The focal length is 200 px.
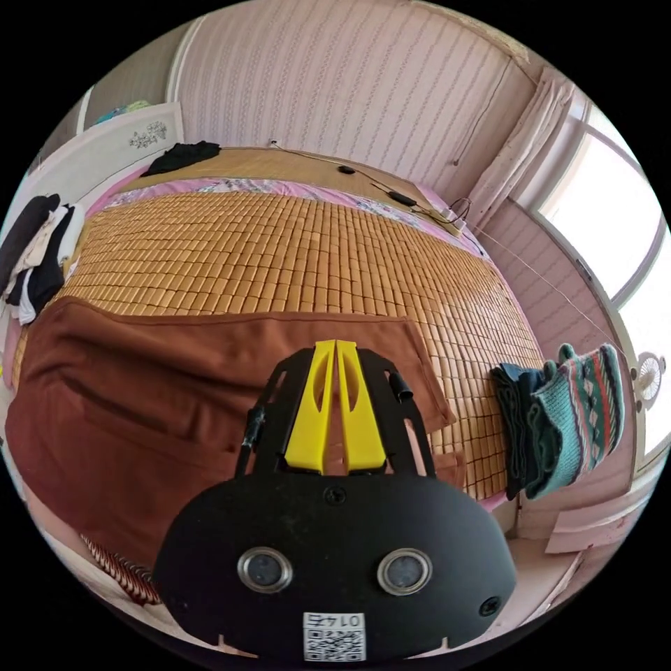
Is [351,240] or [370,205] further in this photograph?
[370,205]

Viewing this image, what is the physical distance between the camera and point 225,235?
13.78 inches

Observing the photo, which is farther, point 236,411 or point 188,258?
point 188,258

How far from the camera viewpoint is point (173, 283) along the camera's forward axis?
10.45 inches

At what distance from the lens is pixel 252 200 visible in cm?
45.0

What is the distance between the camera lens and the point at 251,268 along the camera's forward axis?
0.320 m

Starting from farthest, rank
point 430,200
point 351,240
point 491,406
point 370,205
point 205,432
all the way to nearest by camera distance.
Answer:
point 430,200, point 370,205, point 351,240, point 491,406, point 205,432

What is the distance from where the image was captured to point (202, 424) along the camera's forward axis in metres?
0.177

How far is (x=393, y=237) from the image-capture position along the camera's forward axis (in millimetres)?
502

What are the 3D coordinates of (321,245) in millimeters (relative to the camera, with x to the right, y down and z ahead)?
(-34, -209, 396)

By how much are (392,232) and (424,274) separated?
18.3cm

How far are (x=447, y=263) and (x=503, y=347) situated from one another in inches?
11.68

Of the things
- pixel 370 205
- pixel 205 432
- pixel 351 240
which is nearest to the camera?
pixel 205 432

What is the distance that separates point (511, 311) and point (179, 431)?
2.907ft

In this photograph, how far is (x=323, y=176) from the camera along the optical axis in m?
0.686

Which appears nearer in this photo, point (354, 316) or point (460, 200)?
point (354, 316)

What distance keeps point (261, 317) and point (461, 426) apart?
13.93 inches

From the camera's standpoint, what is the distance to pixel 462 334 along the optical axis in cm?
37.1

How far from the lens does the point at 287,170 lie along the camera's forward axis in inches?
25.82

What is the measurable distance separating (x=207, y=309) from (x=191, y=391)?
13.2cm

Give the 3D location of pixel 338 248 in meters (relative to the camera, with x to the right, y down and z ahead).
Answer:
(0.003, -0.208, 0.408)

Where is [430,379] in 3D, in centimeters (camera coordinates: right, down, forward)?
(14.5, 5.8, 28.3)

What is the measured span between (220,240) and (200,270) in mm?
96
